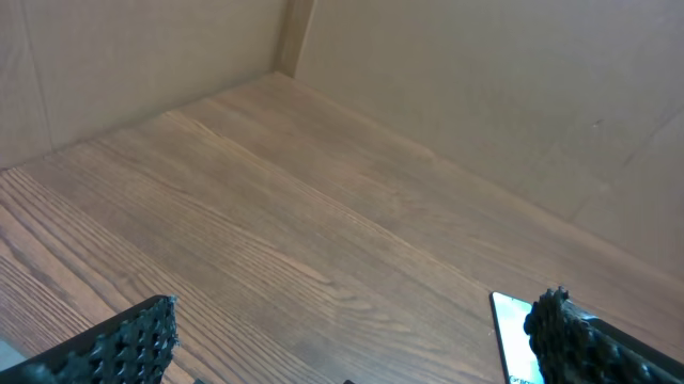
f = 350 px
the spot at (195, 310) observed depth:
41cm
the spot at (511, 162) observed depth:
84cm
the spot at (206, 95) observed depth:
78cm
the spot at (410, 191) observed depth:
73cm
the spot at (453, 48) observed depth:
78cm
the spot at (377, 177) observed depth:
74cm
